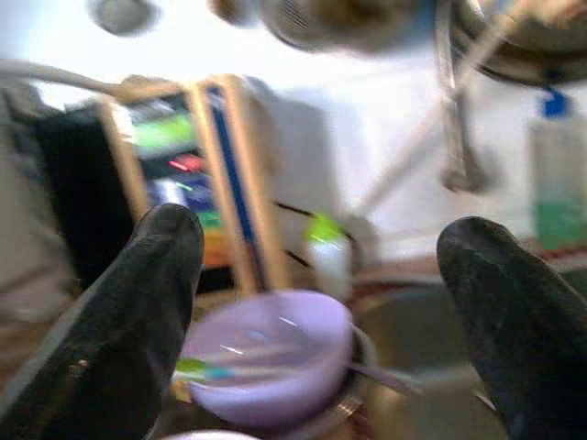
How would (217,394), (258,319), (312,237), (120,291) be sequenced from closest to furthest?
(120,291) → (217,394) → (258,319) → (312,237)

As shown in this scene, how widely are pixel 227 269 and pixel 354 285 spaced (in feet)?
0.599

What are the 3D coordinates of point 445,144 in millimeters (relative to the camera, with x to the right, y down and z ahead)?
(211, -104, 520)

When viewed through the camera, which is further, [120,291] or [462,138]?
[462,138]

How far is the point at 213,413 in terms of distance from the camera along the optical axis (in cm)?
26.7

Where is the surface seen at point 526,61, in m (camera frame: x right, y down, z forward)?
(0.291, -0.197, 0.462)

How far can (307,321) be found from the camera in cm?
34.5

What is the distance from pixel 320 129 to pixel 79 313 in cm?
49.2

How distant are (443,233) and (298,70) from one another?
1.532 ft

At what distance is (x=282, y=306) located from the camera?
36.3 centimetres

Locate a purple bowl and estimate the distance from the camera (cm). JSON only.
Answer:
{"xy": [274, 353], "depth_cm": 32.2}

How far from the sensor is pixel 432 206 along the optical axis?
54.5 cm

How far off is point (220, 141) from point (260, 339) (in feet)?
0.643

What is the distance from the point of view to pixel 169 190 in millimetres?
375

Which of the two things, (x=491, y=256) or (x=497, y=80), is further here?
(x=497, y=80)

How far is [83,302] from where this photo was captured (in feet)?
0.207

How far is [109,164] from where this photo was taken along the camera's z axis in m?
0.371

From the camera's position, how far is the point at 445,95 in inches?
20.09
